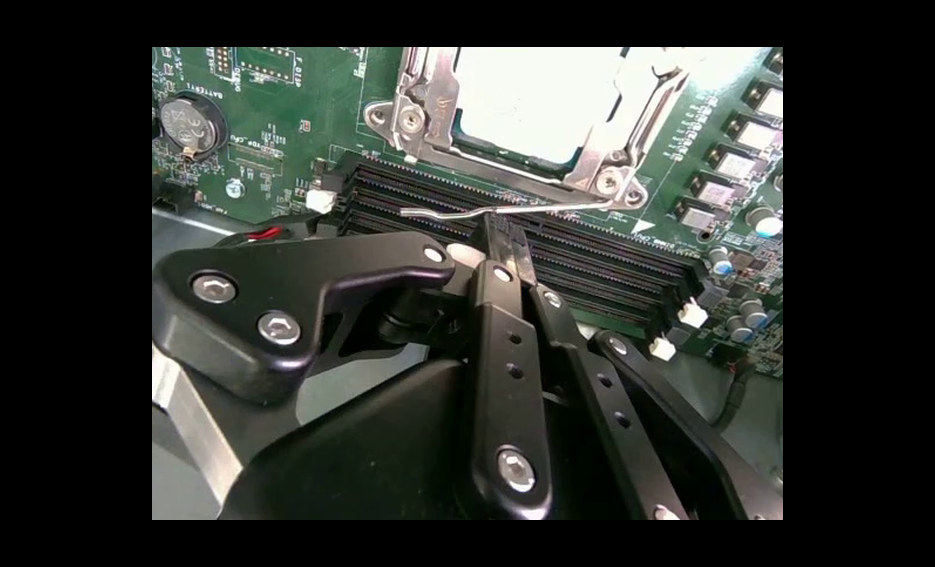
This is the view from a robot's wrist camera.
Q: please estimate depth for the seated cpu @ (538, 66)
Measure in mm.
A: 135
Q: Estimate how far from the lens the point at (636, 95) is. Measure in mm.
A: 138
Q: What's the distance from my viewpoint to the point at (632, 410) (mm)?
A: 91
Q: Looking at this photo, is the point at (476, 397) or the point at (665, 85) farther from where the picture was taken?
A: point at (665, 85)
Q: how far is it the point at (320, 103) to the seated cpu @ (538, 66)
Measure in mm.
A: 75
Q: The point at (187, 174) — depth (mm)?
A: 182
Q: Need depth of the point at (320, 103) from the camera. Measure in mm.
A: 157
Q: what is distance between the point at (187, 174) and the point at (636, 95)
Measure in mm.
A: 170
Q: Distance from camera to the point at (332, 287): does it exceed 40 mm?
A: yes
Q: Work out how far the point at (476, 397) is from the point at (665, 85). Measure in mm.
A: 114
